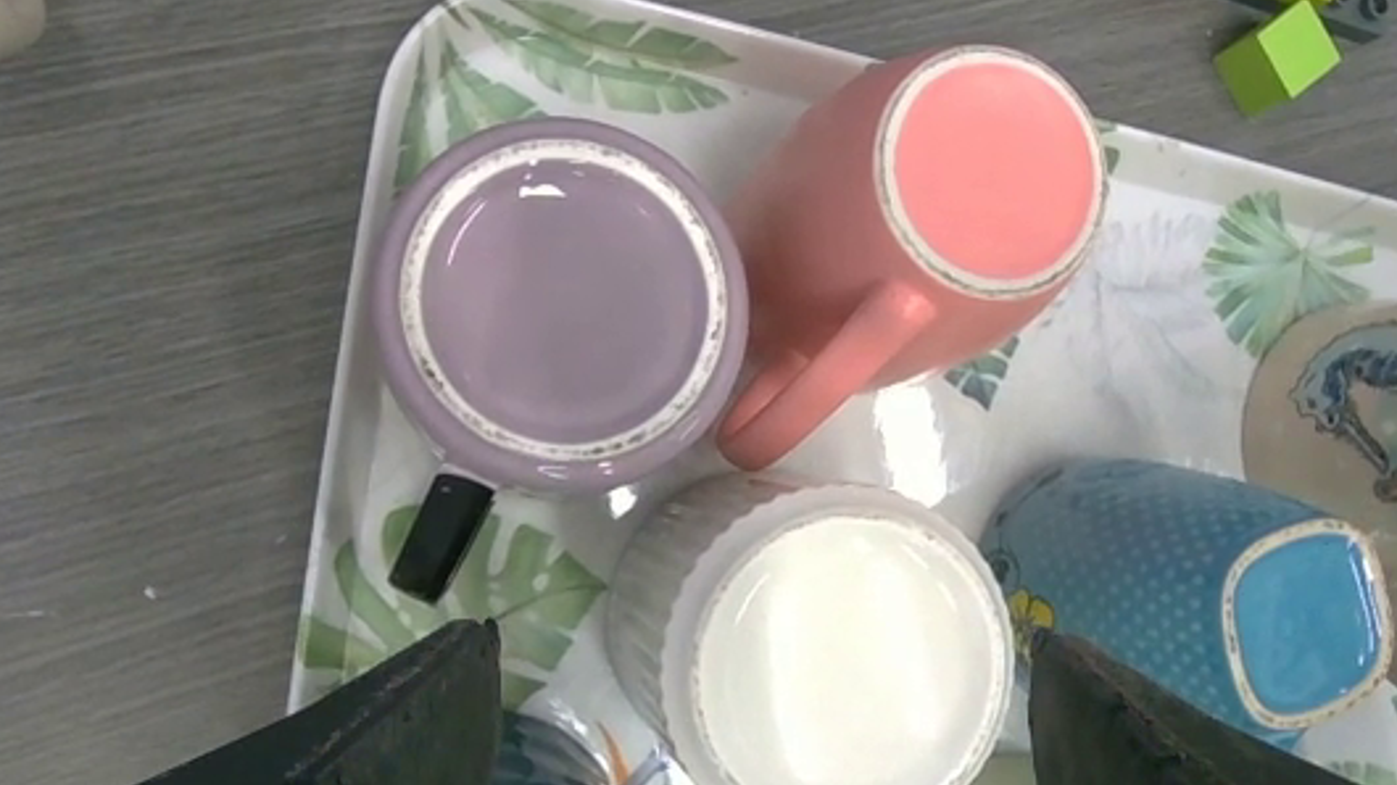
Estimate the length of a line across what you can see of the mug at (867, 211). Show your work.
Real span ≈ 7.0 cm
Endpoints: (813, 109), (949, 365)
Span in pixels = √((949 − 813)² + (365 − 109)²) = 290 px
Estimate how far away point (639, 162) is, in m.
0.25
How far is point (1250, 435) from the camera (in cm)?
39.0
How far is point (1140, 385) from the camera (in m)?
0.38
